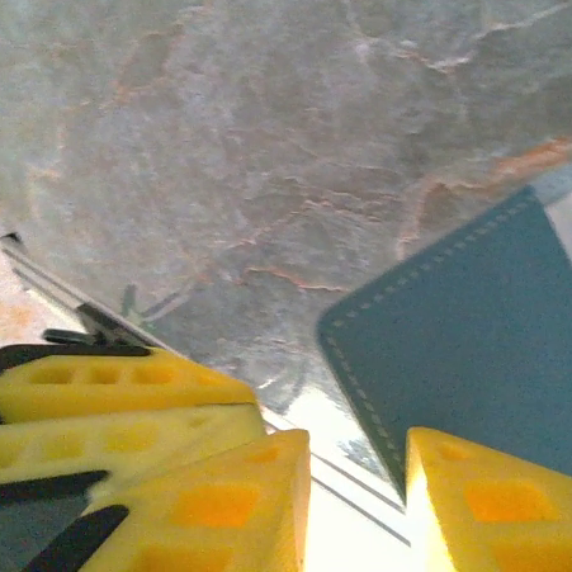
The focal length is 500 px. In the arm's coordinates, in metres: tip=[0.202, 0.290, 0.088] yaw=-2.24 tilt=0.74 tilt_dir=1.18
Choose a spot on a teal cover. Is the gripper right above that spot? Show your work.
Teal cover: at (491, 331)
Spot straight below the gripper: (372, 436)
Offset right in the picture ~ 0.007 m
Offset up in the picture ~ 0.008 m
Picture right, in the arm's axes = (cos(yaw), sin(yaw)) = (cos(-2.24), sin(-2.24)) = (-0.620, -0.784)
Picture up, in the arm's axes = (-sin(yaw), cos(yaw)) = (0.784, -0.620)
Move = offset right * picture right + offset up * picture up = 0.007 * (-0.620, -0.784) + 0.008 * (0.784, -0.620) = (0.002, -0.010) m
Target = tip + move = (0.202, 0.290) + (0.002, -0.010) = (0.204, 0.280) m
Length of the move = sqrt(0.002**2 + (-0.010)**2) = 0.010 m
Lined up (within 0.02 m)? 0.010 < 0.02, so yes
